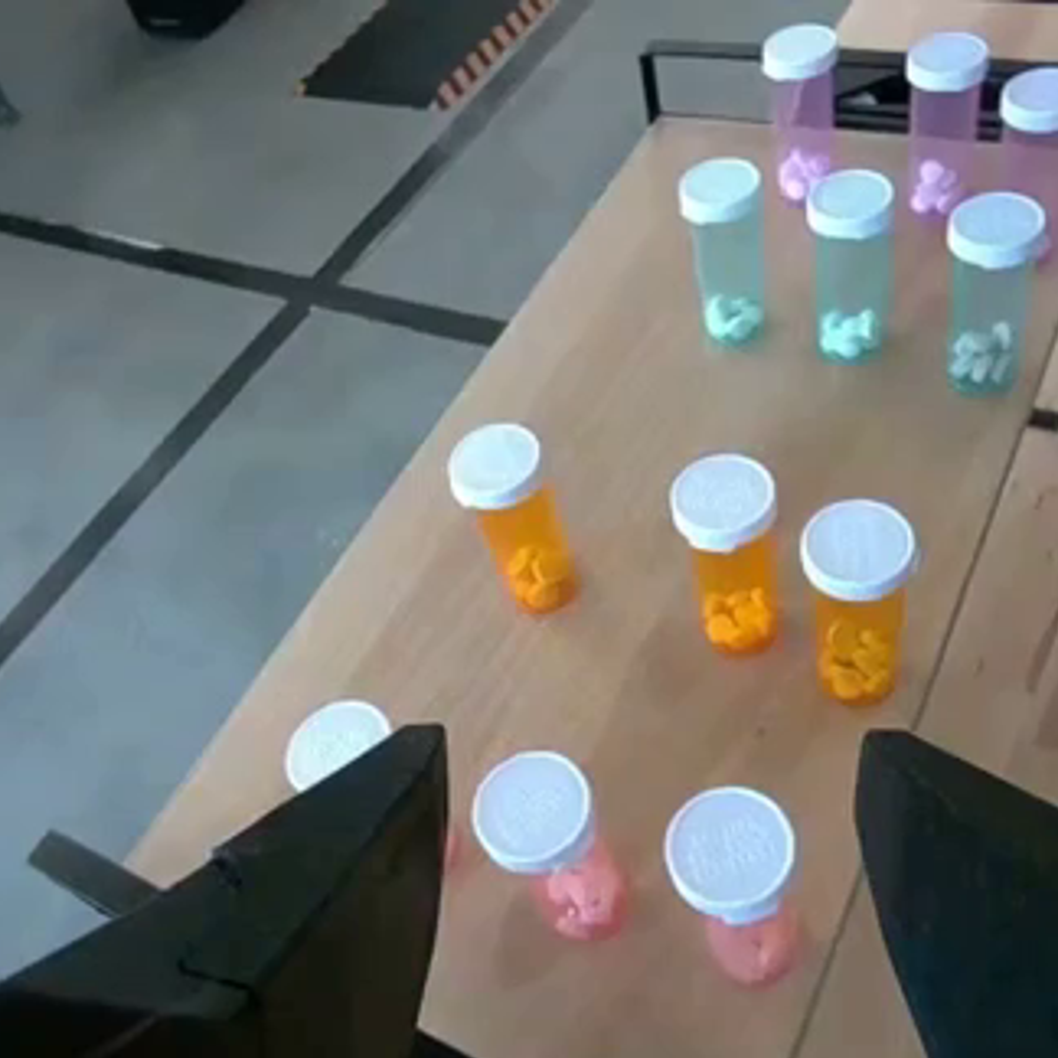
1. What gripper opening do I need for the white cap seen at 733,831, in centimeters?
2.6 cm
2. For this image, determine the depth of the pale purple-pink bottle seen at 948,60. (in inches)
14.5 in
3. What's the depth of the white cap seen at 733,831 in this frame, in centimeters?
22.0 cm
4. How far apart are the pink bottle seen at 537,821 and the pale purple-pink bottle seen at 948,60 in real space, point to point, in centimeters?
30.6 cm
